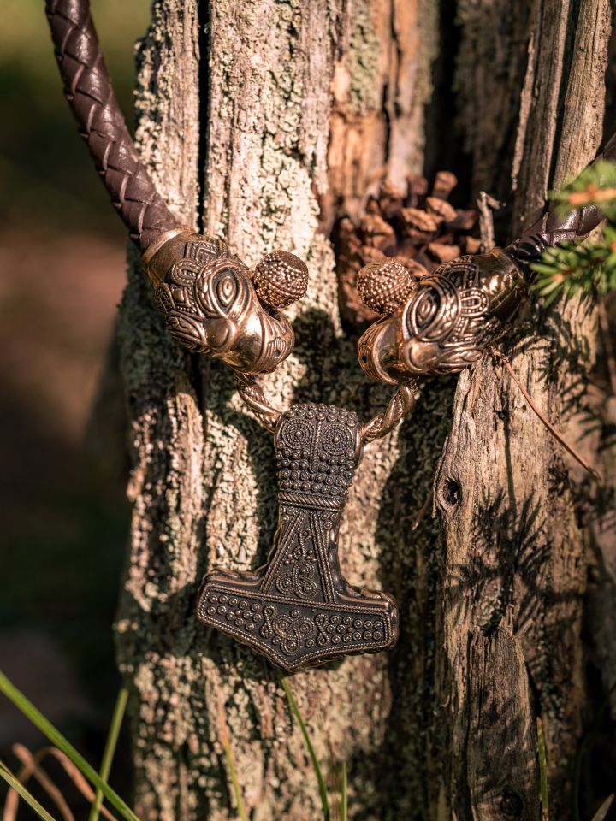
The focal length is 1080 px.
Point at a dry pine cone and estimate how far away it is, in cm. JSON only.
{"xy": [402, 241], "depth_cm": 19.8}
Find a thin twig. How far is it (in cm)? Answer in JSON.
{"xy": [542, 417], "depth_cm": 18.2}
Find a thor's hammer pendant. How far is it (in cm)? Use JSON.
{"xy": [305, 557], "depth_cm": 17.9}
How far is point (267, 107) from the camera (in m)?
0.189
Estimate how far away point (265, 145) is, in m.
0.190
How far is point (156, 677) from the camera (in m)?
0.205
